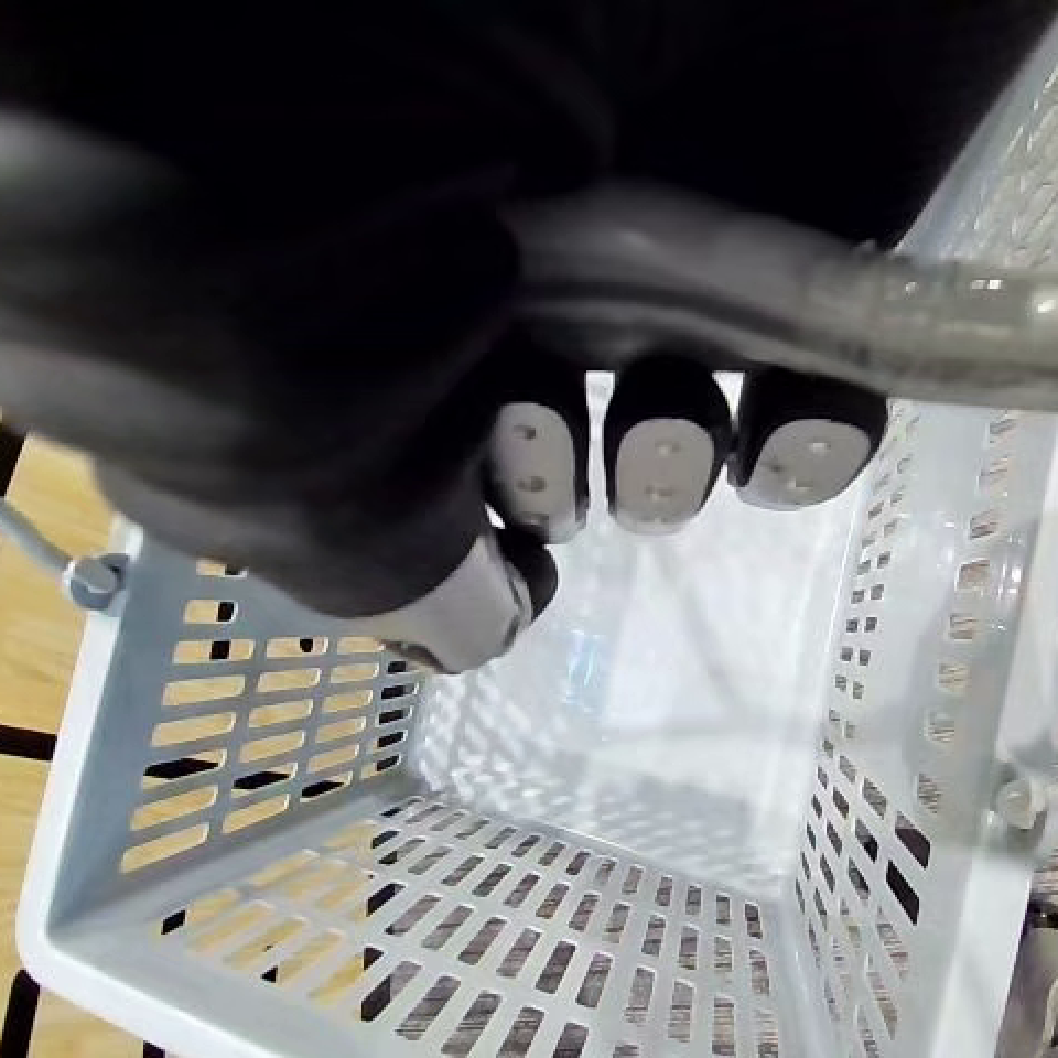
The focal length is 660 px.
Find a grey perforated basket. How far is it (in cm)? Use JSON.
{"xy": [695, 827], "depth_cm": 32.9}
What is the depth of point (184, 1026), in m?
0.183
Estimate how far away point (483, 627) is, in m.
0.099
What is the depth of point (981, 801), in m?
0.133
